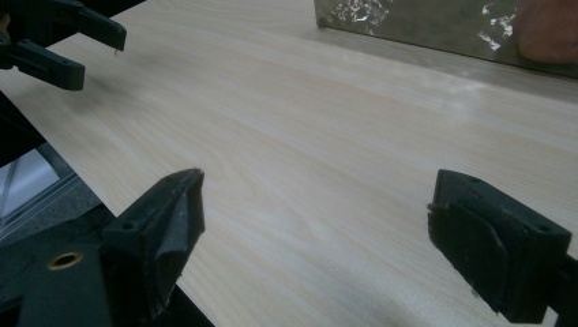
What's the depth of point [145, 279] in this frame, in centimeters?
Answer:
Approx. 6.5 centimeters
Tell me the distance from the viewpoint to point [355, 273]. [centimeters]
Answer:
Approx. 14.3 centimeters
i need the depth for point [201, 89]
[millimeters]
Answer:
Approx. 280 millimeters
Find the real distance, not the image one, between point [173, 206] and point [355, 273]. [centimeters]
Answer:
Approx. 9.9 centimeters
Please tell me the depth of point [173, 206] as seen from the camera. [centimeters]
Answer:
Approx. 7.8 centimeters
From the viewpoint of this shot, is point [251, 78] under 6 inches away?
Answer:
No
